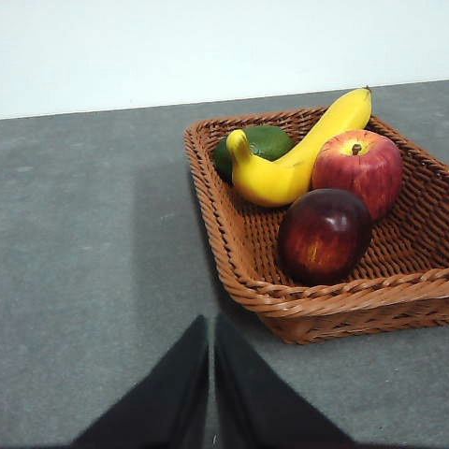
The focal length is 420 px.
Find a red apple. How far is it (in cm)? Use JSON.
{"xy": [358, 169], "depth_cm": 31.8}
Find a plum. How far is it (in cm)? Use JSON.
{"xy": [323, 236], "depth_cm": 26.7}
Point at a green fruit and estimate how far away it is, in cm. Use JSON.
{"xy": [259, 143], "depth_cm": 40.0}
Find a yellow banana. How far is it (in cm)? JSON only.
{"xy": [298, 155], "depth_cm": 37.7}
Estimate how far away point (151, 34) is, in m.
0.637
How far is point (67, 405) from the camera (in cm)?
23.7
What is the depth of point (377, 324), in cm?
25.6
